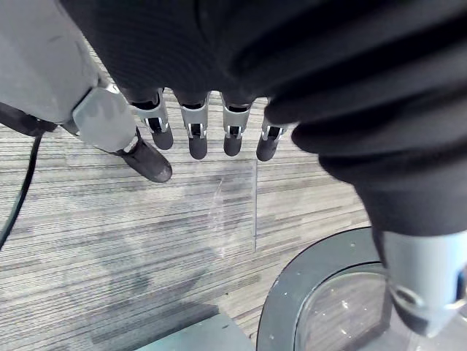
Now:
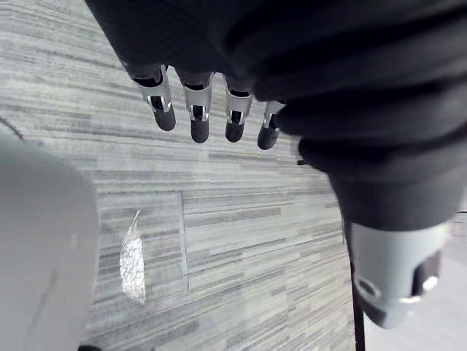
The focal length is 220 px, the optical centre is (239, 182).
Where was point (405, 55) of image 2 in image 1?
on the gripper
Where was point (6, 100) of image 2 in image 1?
hidden
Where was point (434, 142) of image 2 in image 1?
on the gripper
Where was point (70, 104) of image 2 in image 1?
hidden
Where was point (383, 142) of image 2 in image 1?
on the gripper
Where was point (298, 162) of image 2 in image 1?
hidden
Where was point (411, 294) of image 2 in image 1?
on the gripper
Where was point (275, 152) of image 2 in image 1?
hidden
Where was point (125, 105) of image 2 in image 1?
hidden
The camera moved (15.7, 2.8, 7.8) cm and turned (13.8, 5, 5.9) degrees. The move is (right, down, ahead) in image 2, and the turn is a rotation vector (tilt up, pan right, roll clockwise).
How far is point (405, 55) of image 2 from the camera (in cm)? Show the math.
Same point in image 1: it moves with the camera, so can't triangulate
Depth by eye ≈ 4.3 cm
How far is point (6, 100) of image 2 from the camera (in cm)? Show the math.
Same point in image 1: hidden, so can't triangulate
Depth by eye ≈ 42.0 cm
